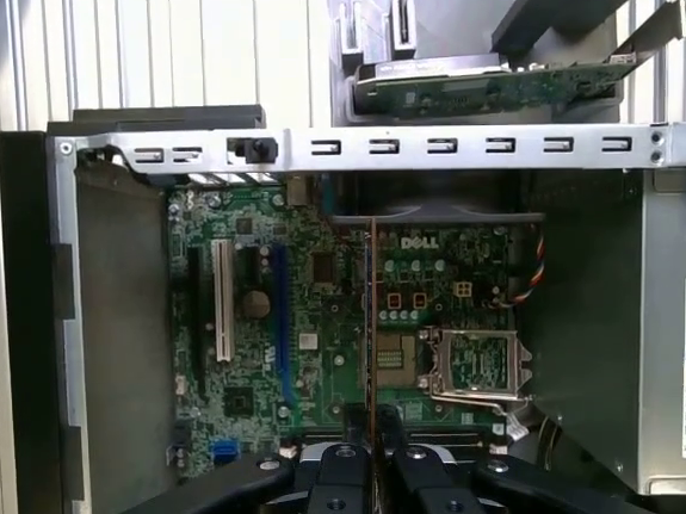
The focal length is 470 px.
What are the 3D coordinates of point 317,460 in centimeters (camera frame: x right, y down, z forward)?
(-0.6, 5.1, 11.6)

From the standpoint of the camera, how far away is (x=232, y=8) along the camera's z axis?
0.35 meters

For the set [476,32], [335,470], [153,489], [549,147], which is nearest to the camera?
[335,470]

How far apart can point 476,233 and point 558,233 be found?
0.230 ft

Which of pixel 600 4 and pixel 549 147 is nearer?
pixel 549 147

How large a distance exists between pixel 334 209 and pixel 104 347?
0.16 meters

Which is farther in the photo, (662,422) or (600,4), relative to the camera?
(600,4)

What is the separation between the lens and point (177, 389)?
13.44 inches

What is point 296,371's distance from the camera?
0.34m

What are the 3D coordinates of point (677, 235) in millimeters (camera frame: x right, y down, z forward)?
(139, -9, 196)

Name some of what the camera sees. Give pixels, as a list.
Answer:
- ram (369, 328)

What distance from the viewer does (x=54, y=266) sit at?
7.37 inches

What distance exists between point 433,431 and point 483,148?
23.3 centimetres

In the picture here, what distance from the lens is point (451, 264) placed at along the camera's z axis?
33.9 cm

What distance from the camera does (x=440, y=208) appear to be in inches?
7.74

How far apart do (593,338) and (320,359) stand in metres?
0.18

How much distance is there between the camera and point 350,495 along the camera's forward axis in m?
0.09

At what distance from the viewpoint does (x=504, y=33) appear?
0.32 metres
